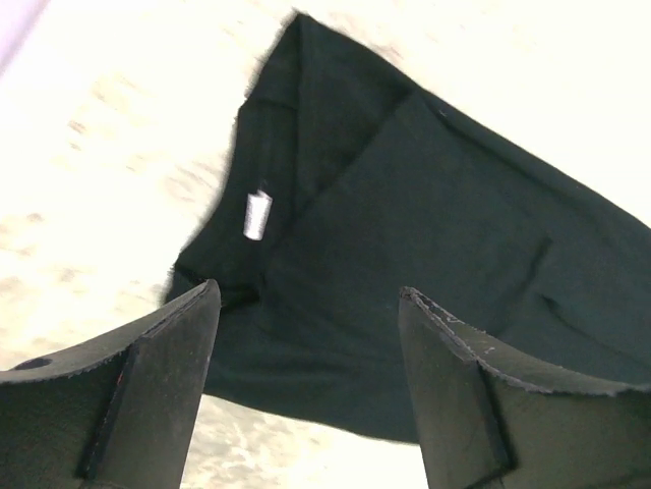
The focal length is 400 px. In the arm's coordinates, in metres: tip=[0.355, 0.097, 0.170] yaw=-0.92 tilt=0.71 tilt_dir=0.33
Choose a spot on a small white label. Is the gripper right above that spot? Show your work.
Small white label: at (258, 206)
Where the gripper would land: (263, 227)
Error right in the picture ≈ -0.003 m
Error up in the picture ≈ 0.017 m
Picture right, in the arm's axes = (cos(yaw), sin(yaw)) = (cos(-0.92), sin(-0.92)) = (0.606, -0.796)
Picture up, in the arm's axes = (-sin(yaw), cos(yaw)) = (0.796, 0.606)
Move = error right * picture right + error up * picture up = -0.003 * (0.606, -0.796) + 0.017 * (0.796, 0.606) = (0.012, 0.013) m
Target = tip + move = (0.355, 0.097) + (0.012, 0.013) = (0.367, 0.110) m
Distance to move = sqrt(0.012^2 + 0.013^2) = 0.018 m
Lined up (within 0.02 m)? 0.018 < 0.02, so yes
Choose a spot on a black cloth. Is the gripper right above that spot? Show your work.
Black cloth: at (397, 194)
Where the gripper would land: (263, 227)
Error right in the picture ≈ 0.105 m
Error up in the picture ≈ 0.026 m
Picture right, in the arm's axes = (cos(yaw), sin(yaw)) = (cos(-0.92), sin(-0.92)) = (0.606, -0.796)
Picture up, in the arm's axes = (-sin(yaw), cos(yaw)) = (0.796, 0.606)
Move = error right * picture right + error up * picture up = 0.105 * (0.606, -0.796) + 0.026 * (0.796, 0.606) = (0.084, -0.068) m
Target = tip + move = (0.355, 0.097) + (0.084, -0.068) = (0.439, 0.029) m
Distance to move = sqrt(0.084^2 + (-0.068)^2) = 0.108 m
Lined up (within 0.02 m)? 0.108 >= 0.02, so no
